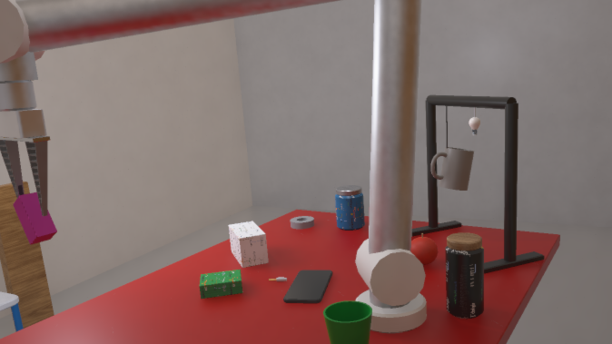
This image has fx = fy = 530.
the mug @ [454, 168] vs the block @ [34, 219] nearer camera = The block
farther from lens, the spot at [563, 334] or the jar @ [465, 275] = The spot at [563, 334]
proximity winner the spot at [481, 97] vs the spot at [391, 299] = The spot at [391, 299]
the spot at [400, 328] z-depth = 86 cm
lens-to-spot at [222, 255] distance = 134 cm
